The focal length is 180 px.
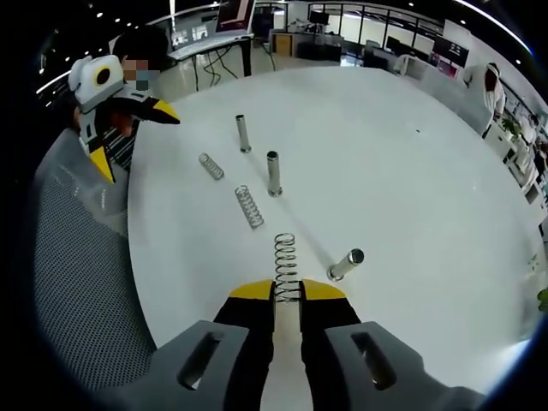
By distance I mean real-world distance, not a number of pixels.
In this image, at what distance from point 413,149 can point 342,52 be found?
446.4cm

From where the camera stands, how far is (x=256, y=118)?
321mm

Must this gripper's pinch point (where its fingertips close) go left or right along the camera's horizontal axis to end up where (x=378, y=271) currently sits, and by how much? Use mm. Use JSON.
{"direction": "right", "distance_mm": 97}

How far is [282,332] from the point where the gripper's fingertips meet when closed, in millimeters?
53

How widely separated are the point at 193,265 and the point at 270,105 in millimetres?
341

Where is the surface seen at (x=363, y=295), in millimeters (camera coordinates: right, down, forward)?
(80, 90, 146)

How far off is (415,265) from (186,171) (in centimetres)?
33.1

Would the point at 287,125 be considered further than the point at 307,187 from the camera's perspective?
Yes

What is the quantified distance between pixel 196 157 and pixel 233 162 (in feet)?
0.227

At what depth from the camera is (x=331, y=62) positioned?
3.205 meters

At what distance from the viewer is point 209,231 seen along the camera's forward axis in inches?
7.44

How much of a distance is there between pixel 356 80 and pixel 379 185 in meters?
0.524

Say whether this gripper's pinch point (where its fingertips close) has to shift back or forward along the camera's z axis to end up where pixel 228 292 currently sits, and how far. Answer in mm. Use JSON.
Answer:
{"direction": "forward", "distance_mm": 27}

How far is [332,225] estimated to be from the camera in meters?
0.191

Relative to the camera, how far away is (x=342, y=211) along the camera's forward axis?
201 millimetres

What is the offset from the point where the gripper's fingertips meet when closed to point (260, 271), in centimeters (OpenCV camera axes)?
(-2.3, 0.3, 3.9)

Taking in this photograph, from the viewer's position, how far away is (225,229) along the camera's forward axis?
0.190 m

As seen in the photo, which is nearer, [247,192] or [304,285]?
[304,285]

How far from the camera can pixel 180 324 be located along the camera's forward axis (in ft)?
0.424

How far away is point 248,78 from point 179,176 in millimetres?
450

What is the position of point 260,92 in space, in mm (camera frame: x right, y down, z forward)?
(-50, -282, 403)

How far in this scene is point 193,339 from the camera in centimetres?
4.6

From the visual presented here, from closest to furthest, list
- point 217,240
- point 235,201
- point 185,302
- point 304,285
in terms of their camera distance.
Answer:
point 304,285, point 185,302, point 217,240, point 235,201

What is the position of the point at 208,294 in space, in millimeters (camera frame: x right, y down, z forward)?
(-70, 89, 150)

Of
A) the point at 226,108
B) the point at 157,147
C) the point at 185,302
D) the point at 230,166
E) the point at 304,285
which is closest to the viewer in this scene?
the point at 304,285

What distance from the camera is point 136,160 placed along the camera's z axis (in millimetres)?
275

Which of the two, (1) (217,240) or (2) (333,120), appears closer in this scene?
(1) (217,240)
